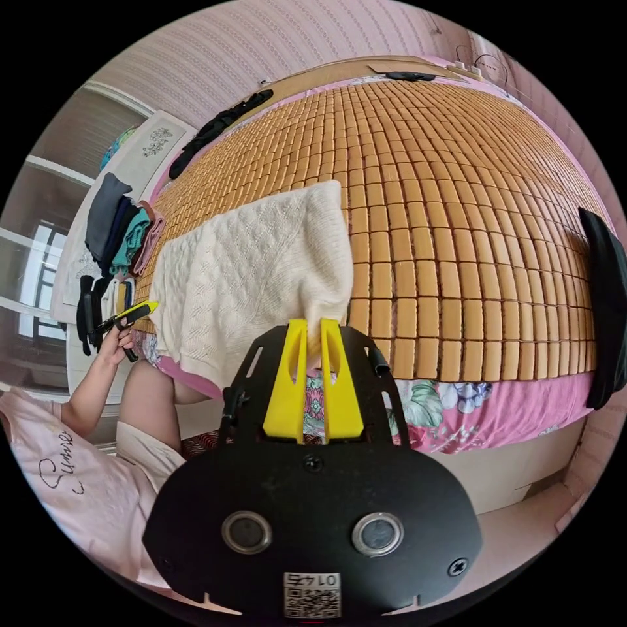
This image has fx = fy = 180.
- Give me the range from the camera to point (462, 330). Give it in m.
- 0.136m.
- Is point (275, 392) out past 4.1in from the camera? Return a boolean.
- False
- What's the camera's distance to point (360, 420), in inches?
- 2.4in.
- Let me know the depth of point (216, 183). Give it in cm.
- 36.8cm.
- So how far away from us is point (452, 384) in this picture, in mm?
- 138mm.
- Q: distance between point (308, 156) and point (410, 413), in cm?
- 39.6cm.
